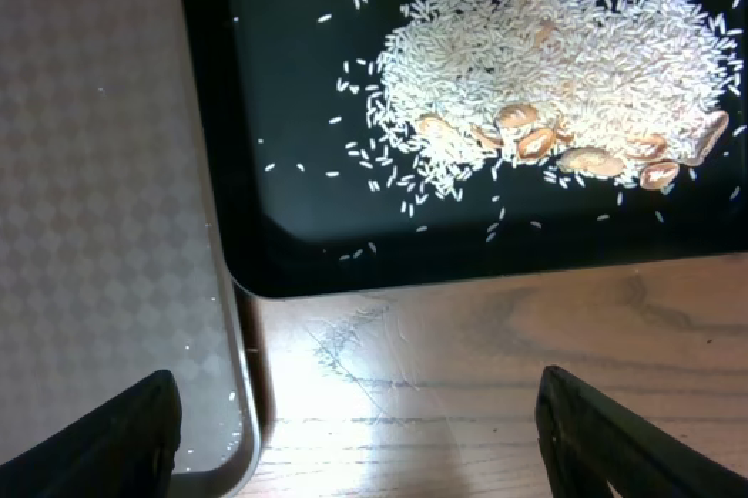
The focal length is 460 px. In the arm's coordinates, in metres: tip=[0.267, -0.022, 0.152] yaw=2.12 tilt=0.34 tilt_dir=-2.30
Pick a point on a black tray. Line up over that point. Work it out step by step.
Black tray: at (298, 218)
Spot straight below the gripper: (379, 282)
Error right in the image ≈ -0.046 m
Error up in the image ≈ 0.030 m
Image right, in the arm's axes = (cos(yaw), sin(yaw)) = (cos(2.12), sin(2.12)) = (-0.522, 0.853)
Image up, in the arm's axes = (-sin(yaw), cos(yaw)) = (-0.853, -0.522)
Move = error right × image right + error up × image up = -0.046 × (-0.522, 0.853) + 0.030 × (-0.853, -0.522) = (-0.002, -0.055) m
Goal = tip + move = (0.267, -0.022) + (-0.002, -0.055) = (0.265, -0.077) m
Distance to move = √((-0.002)² + (-0.055)²) = 0.055 m
Lined up to begin with (within 0.02 m)? 0.055 ≥ 0.02, so no
